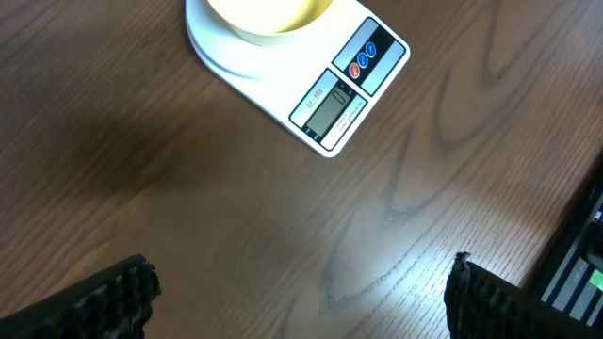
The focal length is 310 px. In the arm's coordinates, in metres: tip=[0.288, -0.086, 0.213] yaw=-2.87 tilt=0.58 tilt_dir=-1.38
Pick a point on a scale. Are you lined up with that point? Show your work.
Scale: at (315, 79)
Where the gripper would land: (291, 229)
Error right in the image: about 0.022 m
Error up in the image: about 0.149 m
Image right, in the arm's axes = (cos(yaw), sin(yaw)) = (cos(-2.87), sin(-2.87)) = (-0.963, -0.268)
Image up, in the arm's axes = (-sin(yaw), cos(yaw)) = (0.268, -0.963)
Move = error right * image right + error up * image up = 0.022 * (-0.963, -0.268) + 0.149 * (0.268, -0.963) = (0.019, -0.149) m
Goal = tip + move = (0.288, -0.086) + (0.019, -0.149) = (0.307, -0.235) m
Length of the move = sqrt(0.019^2 + (-0.149)^2) = 0.150 m
Lined up (within 0.02 m)? 0.150 >= 0.02, so no
